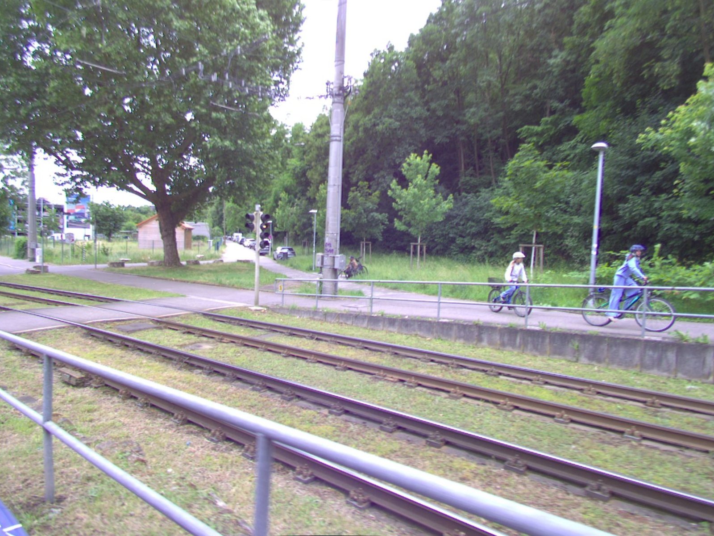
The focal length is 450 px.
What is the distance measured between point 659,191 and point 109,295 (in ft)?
77.8

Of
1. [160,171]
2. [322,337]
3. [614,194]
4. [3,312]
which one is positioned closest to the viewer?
[322,337]

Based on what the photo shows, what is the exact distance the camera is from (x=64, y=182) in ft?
95.3

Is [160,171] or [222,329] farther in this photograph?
[160,171]

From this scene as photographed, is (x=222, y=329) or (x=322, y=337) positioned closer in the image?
(x=322, y=337)

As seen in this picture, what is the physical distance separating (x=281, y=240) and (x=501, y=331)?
6154 centimetres

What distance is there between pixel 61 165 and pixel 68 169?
1206 millimetres

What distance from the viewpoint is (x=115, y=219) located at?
7464 cm

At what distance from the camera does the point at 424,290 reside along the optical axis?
1678 cm

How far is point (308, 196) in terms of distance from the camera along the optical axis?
5114 cm

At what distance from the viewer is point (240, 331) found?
10932 millimetres

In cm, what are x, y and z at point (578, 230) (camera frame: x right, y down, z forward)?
(1220, -201, 2544)

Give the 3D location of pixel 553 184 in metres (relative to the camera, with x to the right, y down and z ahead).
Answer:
(6.76, -2.79, 15.81)

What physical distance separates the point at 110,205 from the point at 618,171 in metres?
74.1

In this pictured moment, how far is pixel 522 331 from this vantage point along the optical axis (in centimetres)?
932

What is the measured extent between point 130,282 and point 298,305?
12.7 m

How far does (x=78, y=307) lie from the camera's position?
1310 centimetres

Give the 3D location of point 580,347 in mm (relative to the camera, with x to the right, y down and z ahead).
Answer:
(4204, 1452, 8702)

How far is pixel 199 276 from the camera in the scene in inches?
922

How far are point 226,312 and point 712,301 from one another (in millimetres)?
12036

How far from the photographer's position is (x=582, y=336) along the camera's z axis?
8637 mm

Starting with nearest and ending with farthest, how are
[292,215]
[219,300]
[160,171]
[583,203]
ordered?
1. [219,300]
2. [583,203]
3. [160,171]
4. [292,215]

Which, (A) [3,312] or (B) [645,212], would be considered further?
(B) [645,212]
